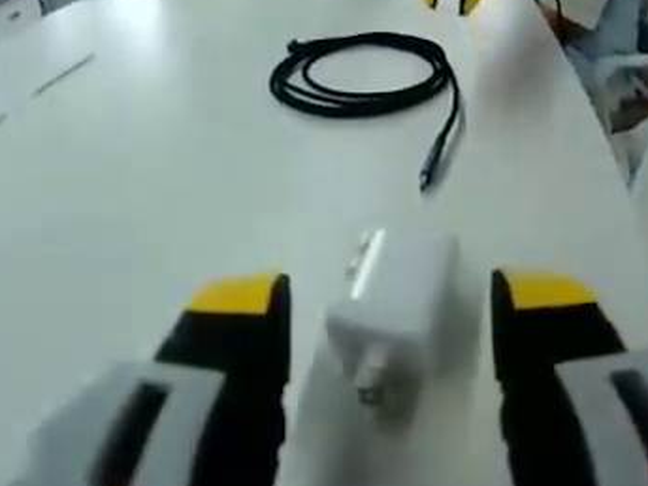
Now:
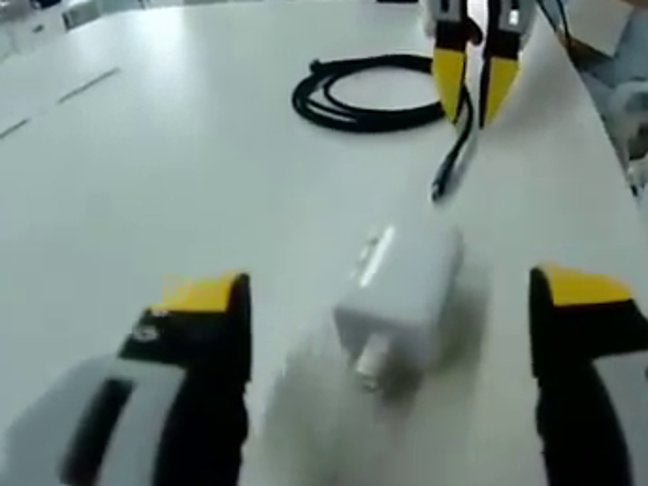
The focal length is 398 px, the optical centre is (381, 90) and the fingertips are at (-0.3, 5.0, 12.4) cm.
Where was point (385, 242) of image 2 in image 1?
[375, 246]
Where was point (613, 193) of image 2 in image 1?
[600, 178]
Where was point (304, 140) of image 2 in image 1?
[285, 128]
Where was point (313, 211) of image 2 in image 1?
[298, 206]
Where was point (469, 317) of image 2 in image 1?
[466, 317]
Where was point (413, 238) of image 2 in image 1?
[403, 236]
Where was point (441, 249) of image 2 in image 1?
[435, 251]
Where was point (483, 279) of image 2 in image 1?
[477, 277]
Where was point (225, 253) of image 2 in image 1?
[211, 254]
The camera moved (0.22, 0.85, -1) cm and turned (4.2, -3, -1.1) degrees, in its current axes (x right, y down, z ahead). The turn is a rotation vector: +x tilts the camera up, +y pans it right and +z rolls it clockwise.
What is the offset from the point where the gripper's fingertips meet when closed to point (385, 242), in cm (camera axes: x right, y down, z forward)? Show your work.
Same point in image 1: (375, 246)
Lens distortion: small
With the camera's turn undone = (375, 246) rotated by (-4.2, 3, 1.1) degrees = (393, 281)
Shift in y = 281 - 242 = 39 px
Pixels from centre = 281 - 90 = 191 px
Depth = (focal length × move down - pixels from centre × move ahead) / shift = (398 × 0.85 - 191 × (-1)) / 39 = (338.3 - (-191)) / 39 = 529.3 / 39 = 13.6 cm
Right of the camera ≈ 0.1 cm
Down from the camera ≈ 5.5 cm
Offset = (right, down, depth) - fingertips = (0.1, 5.5, 13.6) - (-0.3, 5.0, 12.4) = (0.4, 0.5, 1.2) cm
If I closed now, would that point be between the fingertips? maybe
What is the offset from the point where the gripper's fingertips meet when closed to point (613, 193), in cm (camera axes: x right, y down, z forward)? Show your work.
Same point in image 1: (600, 178)
Lens distortion: noticeable, but triangulation still works here
With the camera's turn undone = (600, 178) rotated by (-4.2, 3, 1.1) degrees = (631, 217)
Shift in y = 217 - 193 = 24 px
Pixels from centre = 217 - 90 = 127 px
Depth = (focal length × move down - pixels from centre × move ahead) / shift = (398 × 0.85 - 127 × (-1)) / 24 = (338.3 - (-127)) / 24 = 465.3 / 24 = 19.4 cm
Right of the camera ≈ 13.2 cm
Down from the camera ≈ 5.8 cm
Offset = (right, down, depth) - fingertips = (13.2, 5.8, 19.4) - (-0.3, 5.0, 12.4) = (13.5, 0.8, 7.0) cm
If I closed now, would that point be between the fingertips? no
